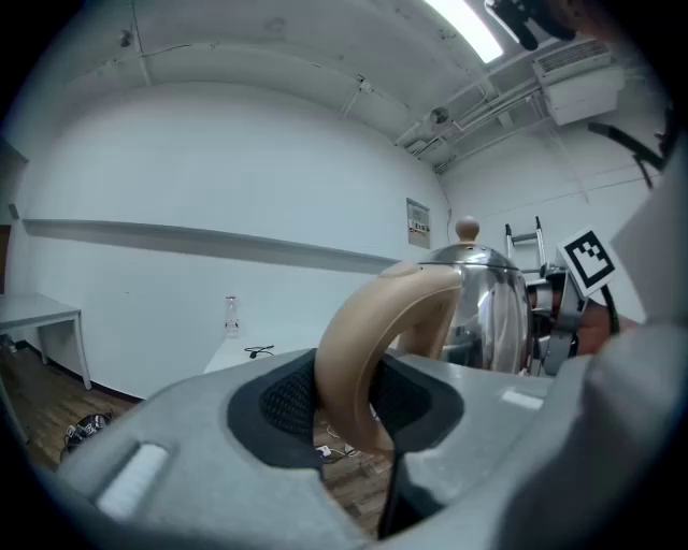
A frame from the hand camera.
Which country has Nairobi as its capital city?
Nairobi is the capital of Kenya.
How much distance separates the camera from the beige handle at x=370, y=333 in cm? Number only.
8.5
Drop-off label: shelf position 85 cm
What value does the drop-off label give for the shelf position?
The label gives a shelf position of 85 cm.
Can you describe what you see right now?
My gripper is around the beige handle of a shiny metal pot with a round wooden knob on its lid, in a white-walled room with tables and a ladder.
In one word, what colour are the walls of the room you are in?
White
